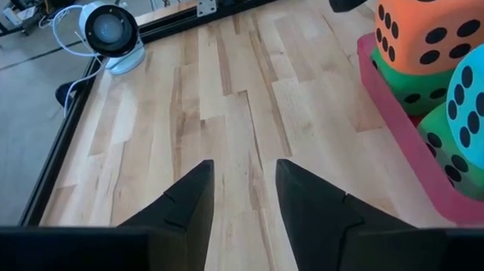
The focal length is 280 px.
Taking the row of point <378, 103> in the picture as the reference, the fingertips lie below it.
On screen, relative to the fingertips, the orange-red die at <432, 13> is higher.
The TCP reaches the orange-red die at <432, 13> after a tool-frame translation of 165mm to the right, 63mm up and 147mm forward.
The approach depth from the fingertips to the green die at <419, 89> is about 184mm.
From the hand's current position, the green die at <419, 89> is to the right.
